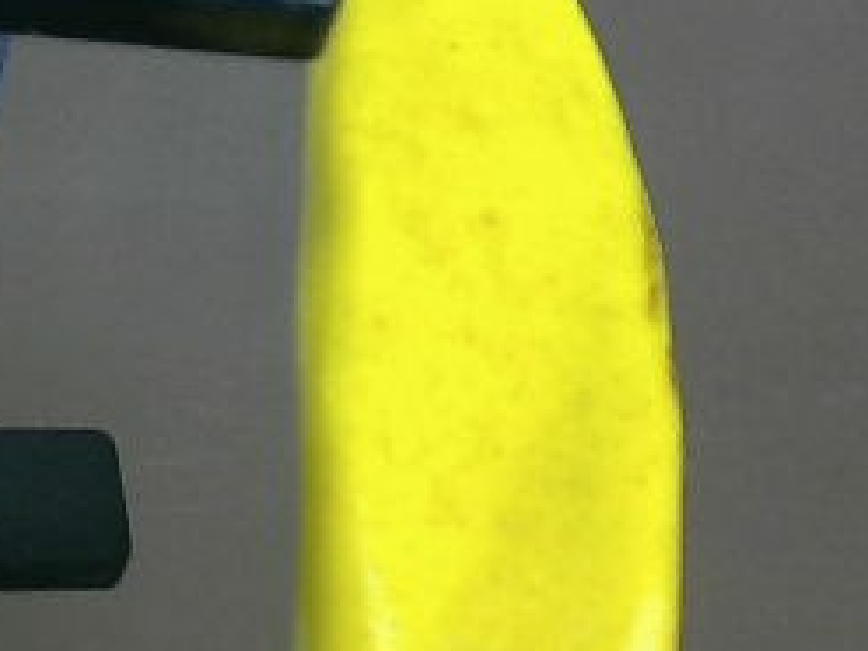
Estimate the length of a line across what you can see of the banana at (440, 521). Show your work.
Actual size ≈ 2.9 cm
Edges: (305, 510), (675, 542)
Size in the image = √((675 - 305)² + (542 - 510)²) = 371 px
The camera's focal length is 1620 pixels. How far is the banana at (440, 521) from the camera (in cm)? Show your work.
Distance from the camera = focal length × actual size / size in the image = 1620 × 2.9 / 371 = 12.7 cm
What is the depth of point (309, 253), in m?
0.14
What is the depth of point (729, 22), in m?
0.42
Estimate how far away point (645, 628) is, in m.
0.12
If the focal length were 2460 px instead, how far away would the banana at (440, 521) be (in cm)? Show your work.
Distance from the camera = focal length × actual size / size in the image = 2460 × 2.9 / 371 = 19.2 cm
